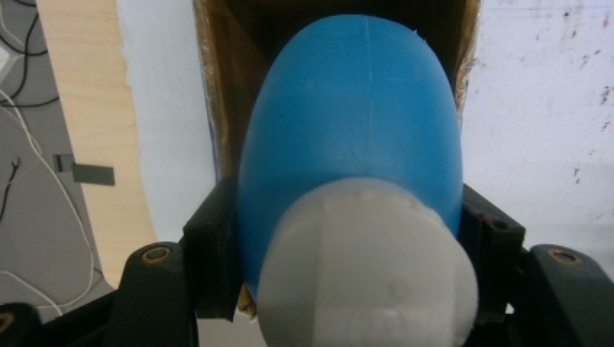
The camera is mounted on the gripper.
the blue bottle at pixel (x=351, y=138) camera distance = 7 centimetres
the surface at (x=384, y=327) depth (from camera) = 5 centimetres
the surface at (x=384, y=153) z distance from camera = 7 centimetres
the surface at (x=61, y=71) observed depth = 30 centimetres
camera-to-surface at (x=480, y=263) distance = 8 centimetres
measured depth of the surface at (x=527, y=36) = 26 centimetres
